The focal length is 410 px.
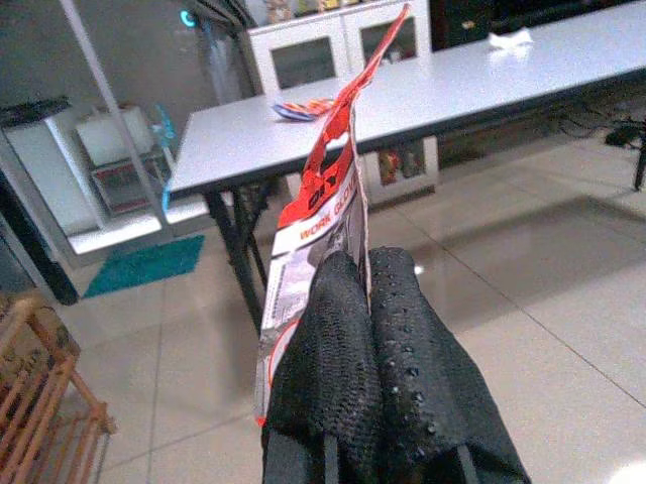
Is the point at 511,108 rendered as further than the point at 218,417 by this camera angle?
No

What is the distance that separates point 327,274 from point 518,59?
1.01 meters

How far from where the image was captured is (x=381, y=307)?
0.07 meters

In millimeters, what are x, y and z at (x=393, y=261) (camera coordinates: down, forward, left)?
(4, 86, -15)

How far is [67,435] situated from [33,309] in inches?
16.25

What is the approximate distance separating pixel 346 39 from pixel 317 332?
1.63 m

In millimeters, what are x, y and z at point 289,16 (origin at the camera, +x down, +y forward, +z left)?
(-904, 1626, 137)

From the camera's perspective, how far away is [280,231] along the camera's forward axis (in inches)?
6.51

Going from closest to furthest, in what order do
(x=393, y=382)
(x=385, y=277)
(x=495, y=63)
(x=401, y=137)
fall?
(x=393, y=382) → (x=385, y=277) → (x=401, y=137) → (x=495, y=63)

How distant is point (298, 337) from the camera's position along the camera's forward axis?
69mm

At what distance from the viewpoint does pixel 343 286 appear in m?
0.07

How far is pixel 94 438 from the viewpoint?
100.9cm

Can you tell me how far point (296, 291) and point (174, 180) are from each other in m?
0.58

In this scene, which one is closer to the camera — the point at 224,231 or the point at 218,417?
the point at 224,231

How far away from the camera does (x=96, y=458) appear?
100.3cm

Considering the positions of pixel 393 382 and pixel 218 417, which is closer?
pixel 393 382

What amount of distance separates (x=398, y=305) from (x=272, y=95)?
1149 mm

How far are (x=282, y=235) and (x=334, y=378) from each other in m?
0.11

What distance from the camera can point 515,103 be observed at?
0.67m

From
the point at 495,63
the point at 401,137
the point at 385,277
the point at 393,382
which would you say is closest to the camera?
the point at 393,382

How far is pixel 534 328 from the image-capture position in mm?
1098

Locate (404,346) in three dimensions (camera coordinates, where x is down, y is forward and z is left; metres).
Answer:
(0.016, 0.062, -0.012)

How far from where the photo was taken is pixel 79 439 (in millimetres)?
1037
